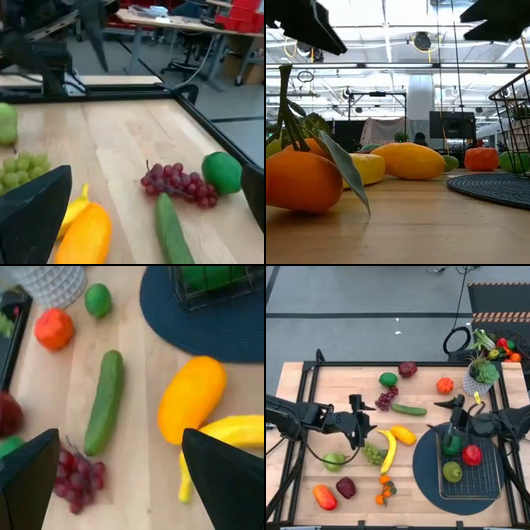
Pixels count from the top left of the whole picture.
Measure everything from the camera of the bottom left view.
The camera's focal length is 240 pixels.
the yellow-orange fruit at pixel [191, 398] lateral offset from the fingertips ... 9.1 cm to the right
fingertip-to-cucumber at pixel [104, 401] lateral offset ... 0.2 cm to the left
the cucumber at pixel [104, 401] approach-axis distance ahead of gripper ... 21.3 cm
